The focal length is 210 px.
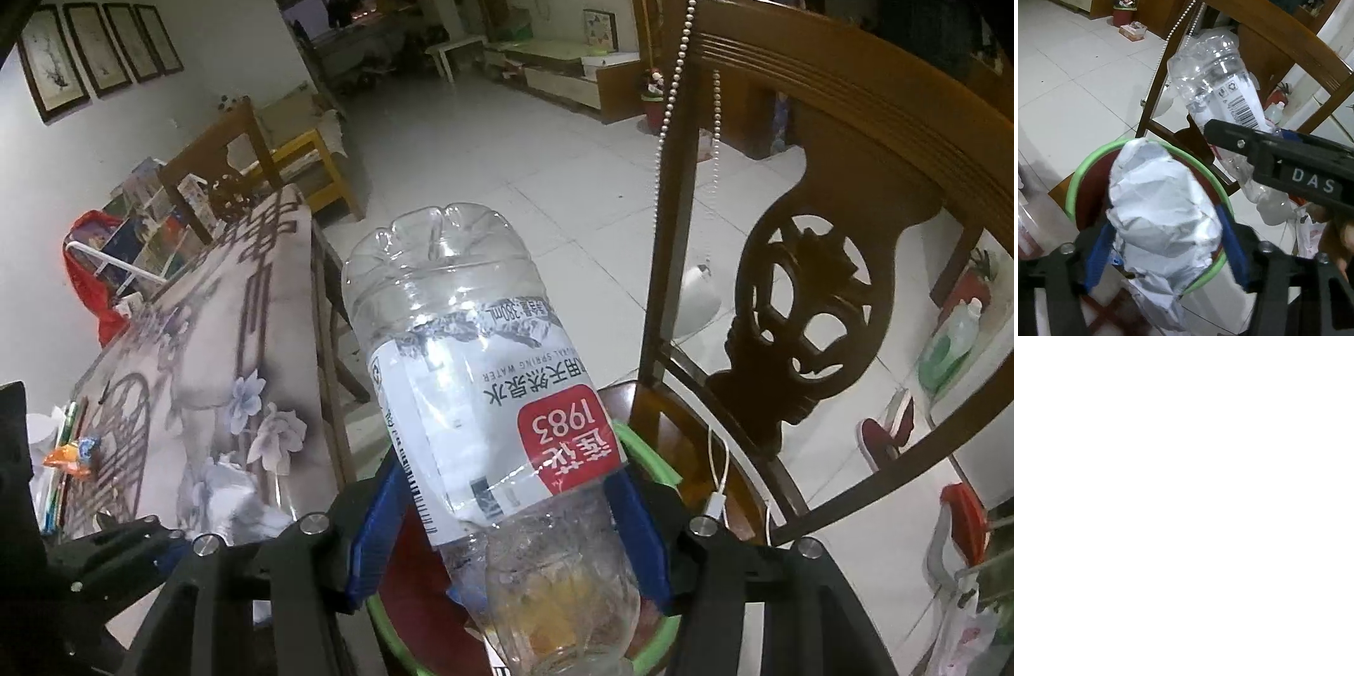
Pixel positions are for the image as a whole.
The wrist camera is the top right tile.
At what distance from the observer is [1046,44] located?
124.5 centimetres

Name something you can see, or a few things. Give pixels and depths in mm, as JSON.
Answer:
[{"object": "crumpled white paper wad", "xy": [1163, 213], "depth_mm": 88}]

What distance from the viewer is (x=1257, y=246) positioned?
7.9cm

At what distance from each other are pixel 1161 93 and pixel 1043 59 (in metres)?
1.37

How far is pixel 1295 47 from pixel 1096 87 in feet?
4.14

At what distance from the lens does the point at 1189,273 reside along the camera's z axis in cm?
9.2

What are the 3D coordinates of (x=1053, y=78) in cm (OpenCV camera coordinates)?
(-91.3, -61.7, 111.6)

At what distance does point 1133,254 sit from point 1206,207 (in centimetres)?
4.2

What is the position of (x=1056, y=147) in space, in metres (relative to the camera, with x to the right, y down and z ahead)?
(-0.678, -0.098, 0.917)

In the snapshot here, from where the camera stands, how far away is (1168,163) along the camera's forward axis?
0.10 m

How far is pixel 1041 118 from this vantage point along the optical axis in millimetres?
951

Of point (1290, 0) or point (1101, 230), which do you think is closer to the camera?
point (1101, 230)

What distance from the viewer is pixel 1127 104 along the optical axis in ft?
4.10

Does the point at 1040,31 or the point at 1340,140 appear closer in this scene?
the point at 1340,140

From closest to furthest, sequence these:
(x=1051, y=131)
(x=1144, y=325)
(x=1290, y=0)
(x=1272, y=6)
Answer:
(x=1144, y=325)
(x=1272, y=6)
(x=1051, y=131)
(x=1290, y=0)

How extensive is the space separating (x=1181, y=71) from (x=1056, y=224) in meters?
0.18

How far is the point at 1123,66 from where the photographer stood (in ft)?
4.67

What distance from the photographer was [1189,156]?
1.166 ft
